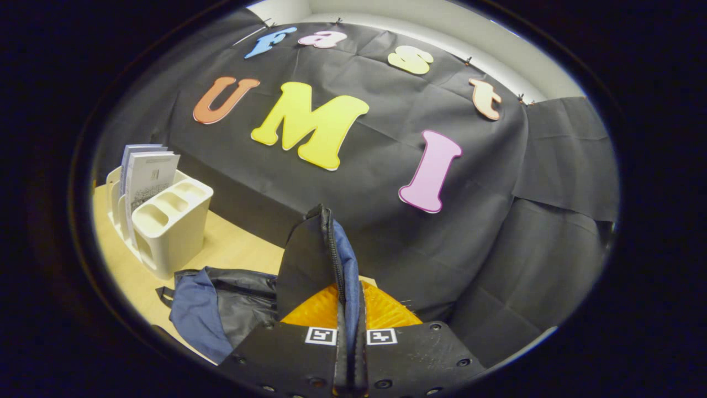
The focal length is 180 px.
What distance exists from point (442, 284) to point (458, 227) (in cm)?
28.7

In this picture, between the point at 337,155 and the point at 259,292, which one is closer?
the point at 259,292

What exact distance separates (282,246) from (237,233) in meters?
0.19

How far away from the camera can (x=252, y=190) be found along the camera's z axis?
59.4 cm

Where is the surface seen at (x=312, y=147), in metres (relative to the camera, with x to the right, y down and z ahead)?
(-0.116, -0.269, 0.580)

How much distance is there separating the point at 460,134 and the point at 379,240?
1.931 feet

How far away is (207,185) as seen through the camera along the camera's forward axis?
0.58m

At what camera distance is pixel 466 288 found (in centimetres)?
63.0

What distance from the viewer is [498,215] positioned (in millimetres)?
590

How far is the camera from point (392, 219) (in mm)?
619

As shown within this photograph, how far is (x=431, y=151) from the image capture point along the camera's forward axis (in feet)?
1.86

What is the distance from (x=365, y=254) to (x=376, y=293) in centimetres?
55.7

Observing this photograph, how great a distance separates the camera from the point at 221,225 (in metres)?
0.58

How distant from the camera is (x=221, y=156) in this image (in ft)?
1.83

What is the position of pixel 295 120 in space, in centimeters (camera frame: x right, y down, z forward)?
(-18.7, -39.5, 55.9)

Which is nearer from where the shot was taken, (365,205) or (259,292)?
(259,292)
